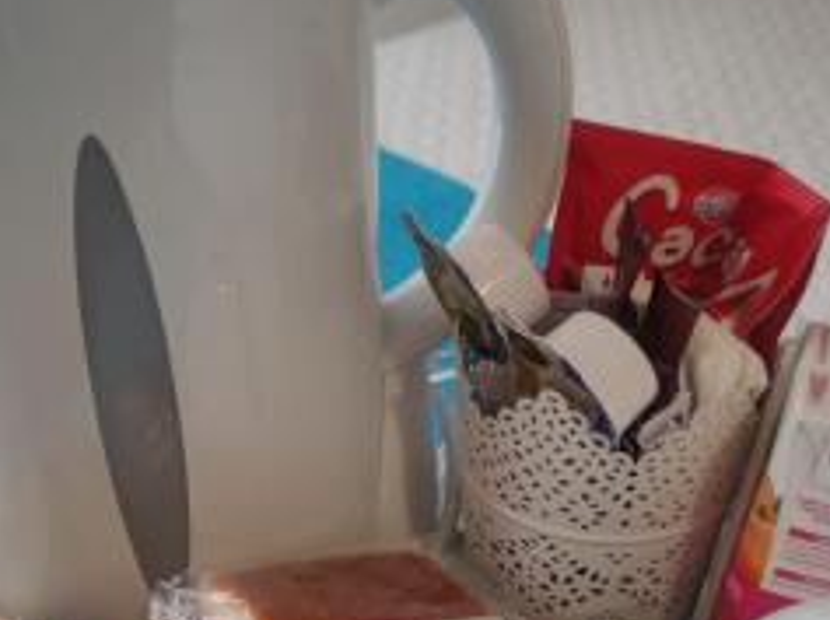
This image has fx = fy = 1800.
(1) How much distance separates the camera from the white perforated basket seen at (x=607, y=506)?
Solution: ~0.455 m
(2) How much distance separates the camera from the point at (x=513, y=54)?
Solution: ~0.482 m
(3) How much distance separates the camera from the point at (x=159, y=390)?
Solution: ~0.462 m
(4) How much distance separates the camera from the point at (x=89, y=327)?
Solution: ~0.445 m
(5) How much distance separates the camera from the point at (x=527, y=148)?
Solution: ~0.494 m
(6) How far off is the white perforated basket seen at (x=607, y=506) from the point at (x=513, y=54)?
Solution: ~0.126 m
